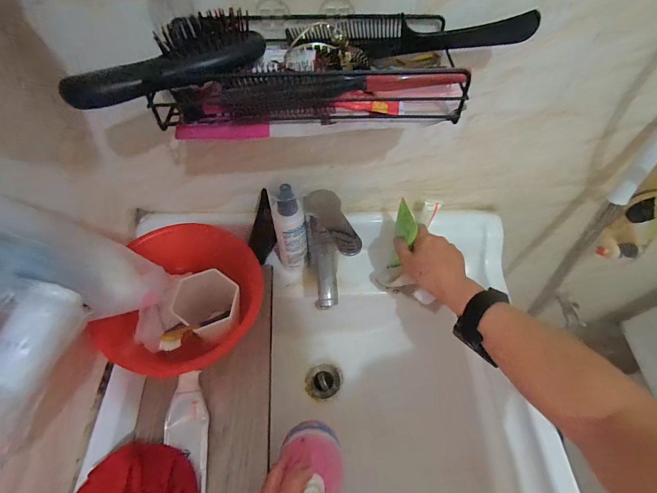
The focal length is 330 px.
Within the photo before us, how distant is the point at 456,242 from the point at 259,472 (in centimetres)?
45.6

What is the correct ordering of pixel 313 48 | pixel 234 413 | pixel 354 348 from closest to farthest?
1. pixel 313 48
2. pixel 234 413
3. pixel 354 348

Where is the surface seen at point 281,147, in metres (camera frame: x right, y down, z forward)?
(-0.067, -0.140, 0.473)

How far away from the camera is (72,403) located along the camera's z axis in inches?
15.54

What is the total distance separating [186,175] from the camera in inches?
19.47

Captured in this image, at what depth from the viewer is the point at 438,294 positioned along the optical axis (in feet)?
1.380

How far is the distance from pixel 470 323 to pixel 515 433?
0.656 ft

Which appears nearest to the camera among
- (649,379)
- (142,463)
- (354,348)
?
(142,463)

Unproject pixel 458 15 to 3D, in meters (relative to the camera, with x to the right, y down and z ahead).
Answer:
(0.125, -0.223, 0.322)

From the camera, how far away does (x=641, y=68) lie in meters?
0.372

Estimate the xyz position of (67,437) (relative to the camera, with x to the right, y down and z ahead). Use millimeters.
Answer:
(-302, 221, 386)

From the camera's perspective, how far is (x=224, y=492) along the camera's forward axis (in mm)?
392

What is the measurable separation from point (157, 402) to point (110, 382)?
7.0 centimetres

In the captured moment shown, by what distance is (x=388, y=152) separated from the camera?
476mm

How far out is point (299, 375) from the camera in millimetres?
613

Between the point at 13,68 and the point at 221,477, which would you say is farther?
the point at 221,477

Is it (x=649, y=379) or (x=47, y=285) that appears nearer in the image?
(x=47, y=285)

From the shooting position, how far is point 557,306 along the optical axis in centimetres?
87.9

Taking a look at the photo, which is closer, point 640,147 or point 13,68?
point 13,68

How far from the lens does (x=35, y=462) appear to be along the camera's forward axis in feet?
1.129

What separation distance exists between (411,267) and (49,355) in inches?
15.46

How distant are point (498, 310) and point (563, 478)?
0.243 metres

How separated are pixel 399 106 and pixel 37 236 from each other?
0.343 m
